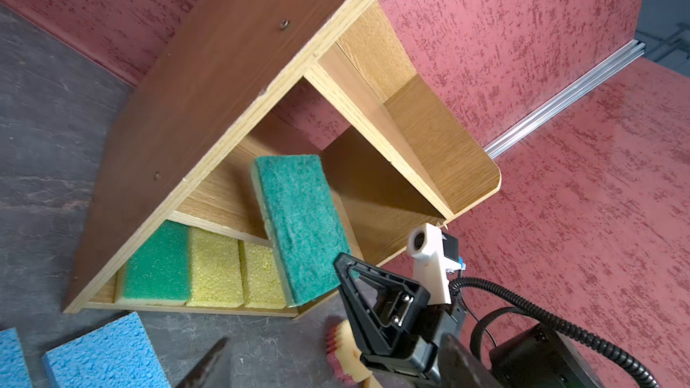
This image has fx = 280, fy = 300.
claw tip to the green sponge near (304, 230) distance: 14.3 cm.
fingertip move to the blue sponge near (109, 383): Left by 20.6 cm, down by 17.4 cm and forward by 9.7 cm.
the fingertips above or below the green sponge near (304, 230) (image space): Below.
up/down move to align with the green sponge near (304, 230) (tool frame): Down by 4.4 cm.
